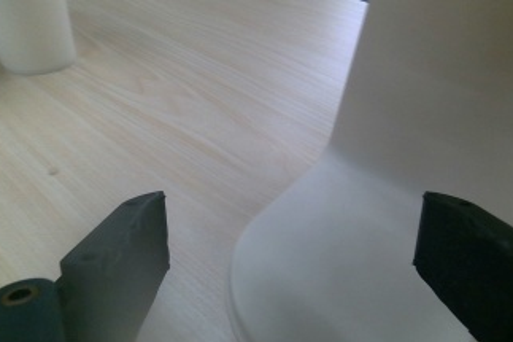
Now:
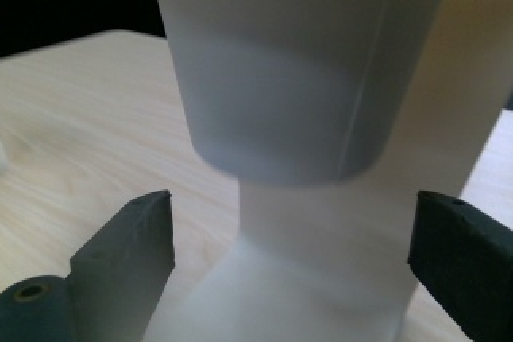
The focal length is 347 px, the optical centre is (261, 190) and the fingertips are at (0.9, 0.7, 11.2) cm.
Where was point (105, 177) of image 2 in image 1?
[177, 83]
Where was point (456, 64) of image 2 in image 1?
out of view
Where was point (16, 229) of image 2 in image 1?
[91, 119]
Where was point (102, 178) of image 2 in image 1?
[173, 84]
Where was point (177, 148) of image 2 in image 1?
[251, 66]
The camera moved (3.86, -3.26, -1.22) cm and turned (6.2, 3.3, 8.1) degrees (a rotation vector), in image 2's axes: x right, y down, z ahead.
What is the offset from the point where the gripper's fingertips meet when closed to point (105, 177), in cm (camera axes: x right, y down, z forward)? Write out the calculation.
Same point in image 1: (177, 83)
Lens distortion: small
Corrected for the turn = (177, 83) rotated by (-6.2, -3.3, -8.1) degrees = (146, 135)
Parallax in y = 135 - 177 = -42 px
Pixels from centre = 135 - 190 = -55 px
Depth = (focal length × move down - pixels from centre × move ahead) / parallax = (347 × (-3.26) - (-55) × (-1.22)) / (-42) = (-1131.22 - 67.1) / (-42) = -1198.32 / (-42) = 28.5 cm
Right of the camera = (x - centre x) × depth / focal length = (105 - 261) × 28.5 / 347 = -12.8 cm
Down from the camera = (y - centre y) × depth / focal length = (177 - 190) × 28.5 / 347 = -1.1 cm
Offset = (right, down, depth) - fingertips = (-12.8, -1.1, 28.5) - (0.9, 0.7, 11.2) = (-13.7, -1.8, 17.3) cm
Between the fingers? no
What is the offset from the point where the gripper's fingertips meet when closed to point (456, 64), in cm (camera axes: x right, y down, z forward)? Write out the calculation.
Same point in image 1: out of view, so can't triangulate
Depth ≈ 12.0 cm
Right of the camera = (x - centre x) × depth / focal length = (456 - 261) × 12.0 / 347 = 6.7 cm
Down from the camera = (y - centre y) × depth / focal length = (64 - 190) × 12.0 / 347 = -4.4 cm
Offset = (right, down, depth) - fingertips = (6.7, -4.4, 12.0) - (0.9, 0.7, 11.2) = (5.8, -5.1, 0.8) cm
Between the fingers? no
